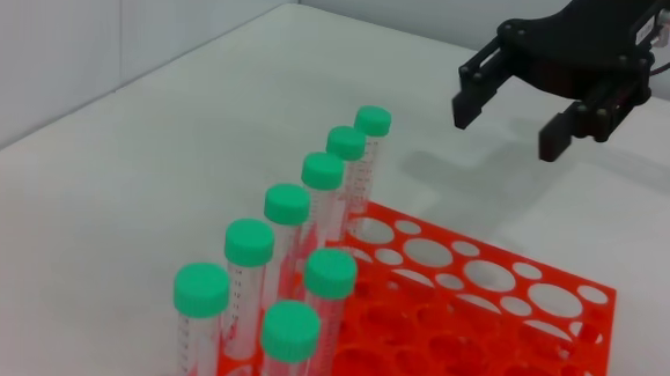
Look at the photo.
[request] Grasp planning: width of the green cap at <291, 331>? Reply in plain English.
[reply] Close to 20 mm.
